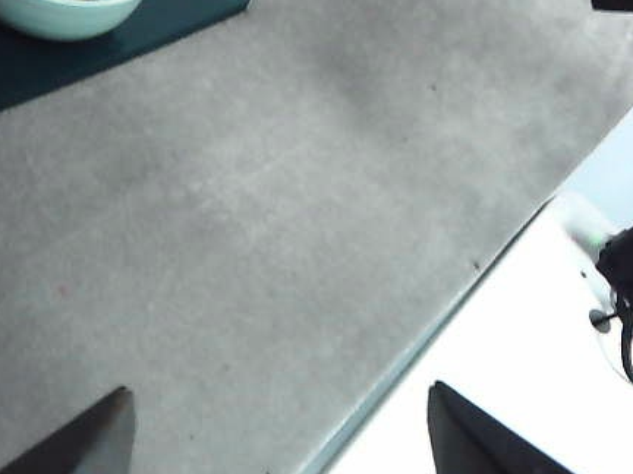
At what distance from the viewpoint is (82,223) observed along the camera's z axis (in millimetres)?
350

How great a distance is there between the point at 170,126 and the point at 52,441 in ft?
1.085

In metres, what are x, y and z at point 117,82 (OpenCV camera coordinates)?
(-0.122, -0.095, 0.407)

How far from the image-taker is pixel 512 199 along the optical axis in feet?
1.733

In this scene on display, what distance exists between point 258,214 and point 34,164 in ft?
0.429

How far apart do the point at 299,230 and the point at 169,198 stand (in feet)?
0.276

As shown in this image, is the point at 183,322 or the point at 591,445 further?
the point at 591,445

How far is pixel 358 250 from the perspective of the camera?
430mm

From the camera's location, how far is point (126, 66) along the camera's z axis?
416mm

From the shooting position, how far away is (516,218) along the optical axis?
0.519 meters

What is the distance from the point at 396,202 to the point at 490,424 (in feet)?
1.213

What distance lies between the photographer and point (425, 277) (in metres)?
0.446

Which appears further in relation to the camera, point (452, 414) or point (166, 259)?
point (166, 259)

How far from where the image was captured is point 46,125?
369mm

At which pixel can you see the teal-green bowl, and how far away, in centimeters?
[53,21], 35.3 centimeters

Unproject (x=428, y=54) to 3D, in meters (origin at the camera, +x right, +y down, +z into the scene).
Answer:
(0.095, -0.155, 0.572)

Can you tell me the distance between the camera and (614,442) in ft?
1.470
